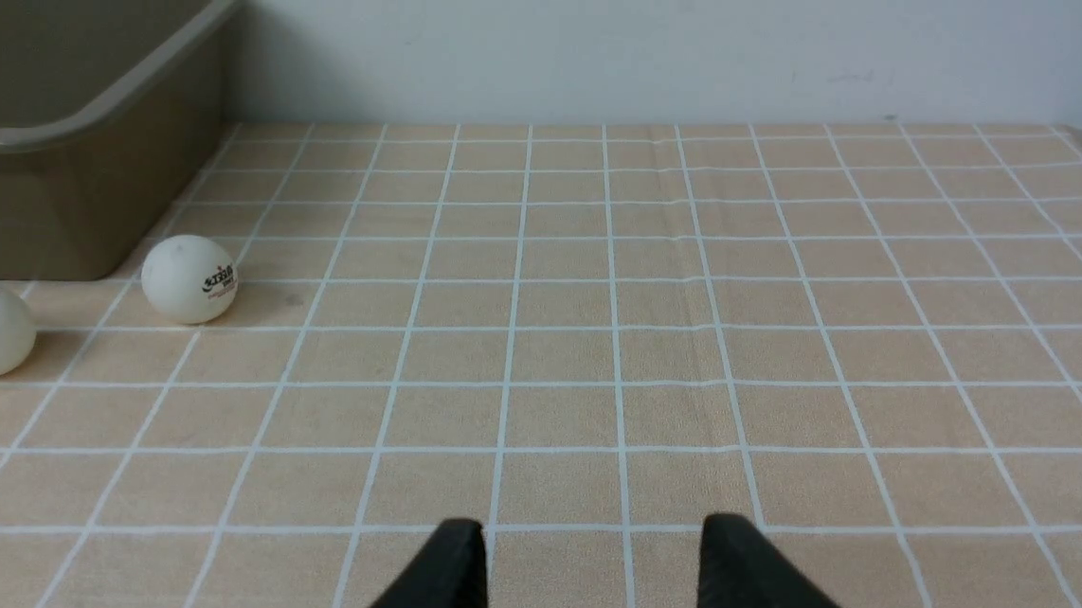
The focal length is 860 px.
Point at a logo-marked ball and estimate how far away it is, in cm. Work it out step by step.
Pixel: (191, 277)
Edges: (189, 235), (189, 323)
Apparent span = 323 − 235 = 88 px
Real span ≈ 3.9 cm
Distance = focal length × real span ÷ apparent span = 860 × 3.9 ÷ 88 = 38.1 cm
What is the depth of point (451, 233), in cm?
45.8
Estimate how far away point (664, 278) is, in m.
0.421
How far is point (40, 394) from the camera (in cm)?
35.6
